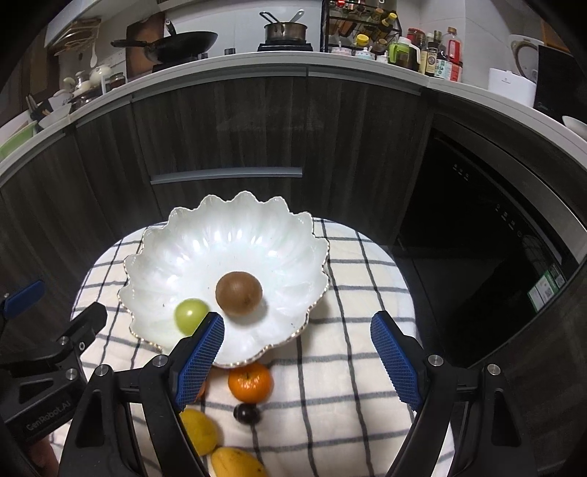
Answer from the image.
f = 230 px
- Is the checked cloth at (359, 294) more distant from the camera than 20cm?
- yes
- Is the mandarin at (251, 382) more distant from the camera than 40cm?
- no
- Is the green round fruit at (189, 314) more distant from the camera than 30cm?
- no
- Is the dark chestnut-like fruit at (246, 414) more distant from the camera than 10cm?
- yes
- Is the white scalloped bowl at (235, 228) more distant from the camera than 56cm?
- no
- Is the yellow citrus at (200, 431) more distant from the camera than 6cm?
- yes
